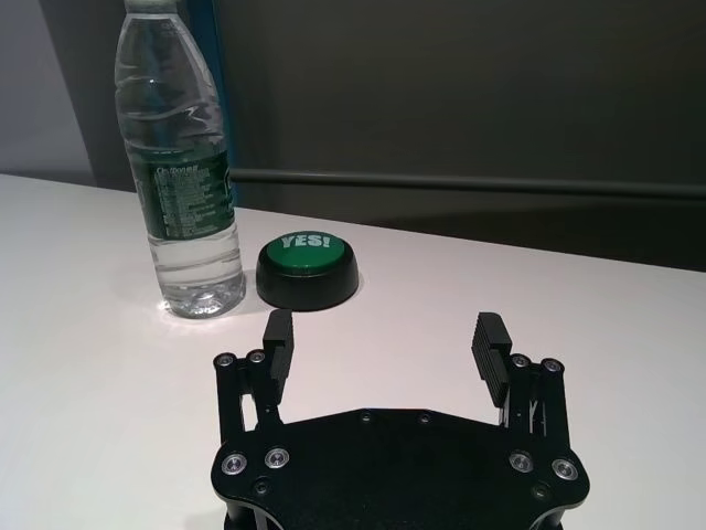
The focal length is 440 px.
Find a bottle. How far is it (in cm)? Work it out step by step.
Location: (170, 120)
Endpoints: (131, 166), (225, 145)
Size in pixels = √((225 − 131)² + (166 − 145)²) = 96 px
Actual size ≈ 6.0 cm
Depth = focal length × actual size / size in pixels = 440 × 6.0 / 96 = 27.5 cm
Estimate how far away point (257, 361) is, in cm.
14.4
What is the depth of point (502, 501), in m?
0.094
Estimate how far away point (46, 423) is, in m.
0.243
